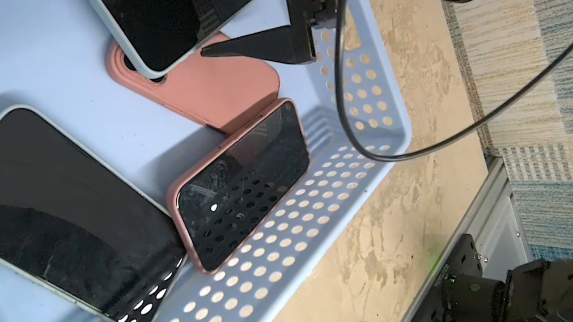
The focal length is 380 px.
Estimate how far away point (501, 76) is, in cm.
62.8
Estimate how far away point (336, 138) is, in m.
0.383
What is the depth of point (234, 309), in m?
0.239
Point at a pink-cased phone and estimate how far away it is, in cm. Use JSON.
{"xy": [217, 91], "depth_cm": 30.1}
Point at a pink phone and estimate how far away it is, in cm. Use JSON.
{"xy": [221, 200], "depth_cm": 28.2}
